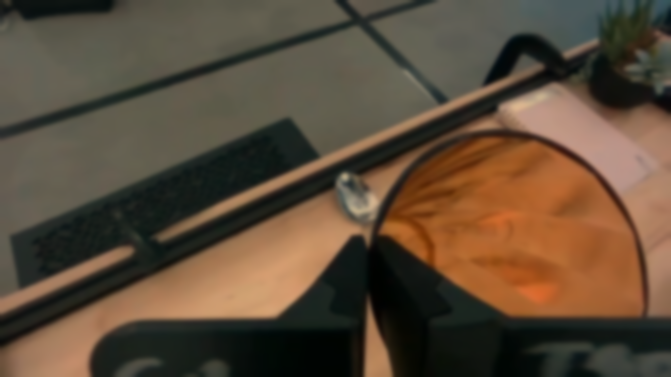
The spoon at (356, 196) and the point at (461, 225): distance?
About 23.8cm, straight-line.
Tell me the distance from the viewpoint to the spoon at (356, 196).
The camera is 38.2cm from the spoon at (356, 196).
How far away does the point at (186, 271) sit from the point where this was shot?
I'd estimate 34.7cm.
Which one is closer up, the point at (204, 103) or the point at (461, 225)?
The point at (461, 225), it seems.
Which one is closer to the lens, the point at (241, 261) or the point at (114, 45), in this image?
I'd say the point at (241, 261).
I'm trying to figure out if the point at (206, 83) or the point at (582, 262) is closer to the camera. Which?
The point at (582, 262) is nearer.
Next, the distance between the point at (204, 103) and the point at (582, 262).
About 185.1cm.
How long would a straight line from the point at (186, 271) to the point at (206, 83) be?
Just about 171.2cm.
